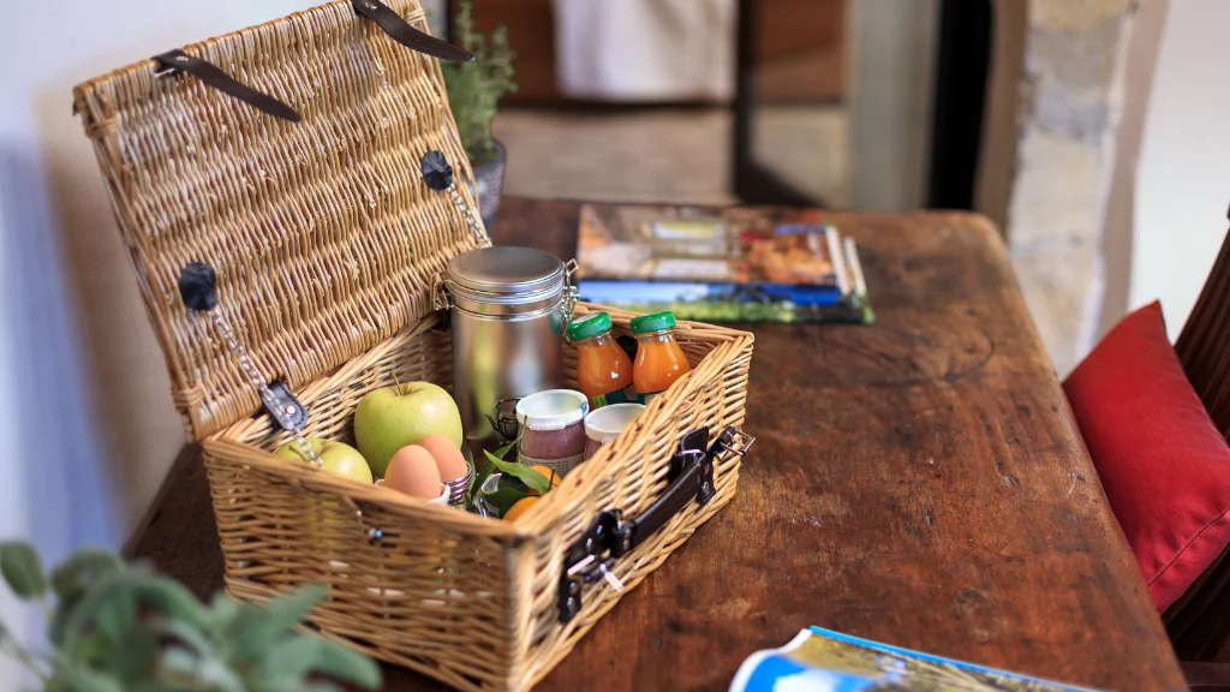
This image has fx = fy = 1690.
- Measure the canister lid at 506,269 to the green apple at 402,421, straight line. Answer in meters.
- roughly 0.15 meters
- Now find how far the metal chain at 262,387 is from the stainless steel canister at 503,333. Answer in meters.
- roughly 0.19 meters
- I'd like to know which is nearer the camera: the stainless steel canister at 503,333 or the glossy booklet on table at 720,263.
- the stainless steel canister
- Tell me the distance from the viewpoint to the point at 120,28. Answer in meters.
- roughly 1.22 meters
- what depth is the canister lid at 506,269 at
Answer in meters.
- roughly 1.28 meters
